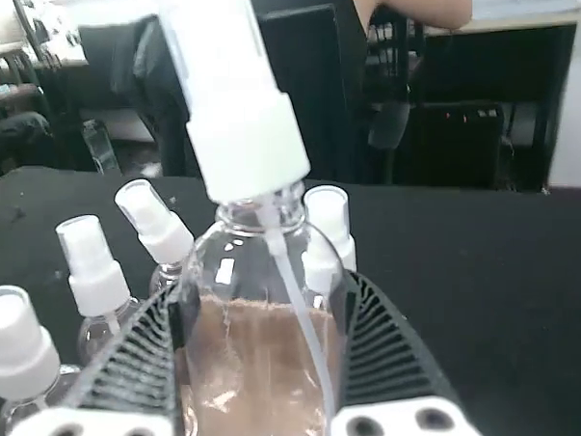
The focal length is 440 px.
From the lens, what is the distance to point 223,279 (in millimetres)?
109

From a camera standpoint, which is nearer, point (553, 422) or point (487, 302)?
point (553, 422)

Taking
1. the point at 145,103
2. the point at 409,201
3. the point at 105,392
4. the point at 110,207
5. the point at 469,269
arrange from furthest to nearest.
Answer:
the point at 145,103 → the point at 110,207 → the point at 409,201 → the point at 469,269 → the point at 105,392

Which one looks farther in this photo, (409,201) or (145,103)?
(145,103)

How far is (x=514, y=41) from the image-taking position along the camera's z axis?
1.388 meters

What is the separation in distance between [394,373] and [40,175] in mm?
609

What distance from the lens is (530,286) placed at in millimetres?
300

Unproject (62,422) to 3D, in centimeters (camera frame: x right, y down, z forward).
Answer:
(-3.9, 3.5, 7.5)

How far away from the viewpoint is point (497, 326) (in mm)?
278

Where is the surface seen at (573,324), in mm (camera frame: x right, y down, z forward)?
(173, 65, 270)

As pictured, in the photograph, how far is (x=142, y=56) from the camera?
2.035ft

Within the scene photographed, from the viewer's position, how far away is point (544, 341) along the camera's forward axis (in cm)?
26.4

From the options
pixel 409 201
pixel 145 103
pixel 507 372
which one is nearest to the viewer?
pixel 507 372

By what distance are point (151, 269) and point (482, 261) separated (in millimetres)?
261

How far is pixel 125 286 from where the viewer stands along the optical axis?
0.195m

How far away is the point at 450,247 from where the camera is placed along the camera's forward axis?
1.125 feet

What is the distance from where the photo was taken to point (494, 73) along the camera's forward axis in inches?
56.56

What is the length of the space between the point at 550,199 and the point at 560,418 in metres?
0.206

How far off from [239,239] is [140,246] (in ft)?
1.035

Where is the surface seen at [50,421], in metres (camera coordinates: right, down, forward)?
(-0.041, 0.035, 0.075)

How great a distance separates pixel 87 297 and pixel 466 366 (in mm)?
210

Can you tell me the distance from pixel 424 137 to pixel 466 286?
124.2 centimetres

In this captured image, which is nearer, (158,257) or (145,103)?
(158,257)
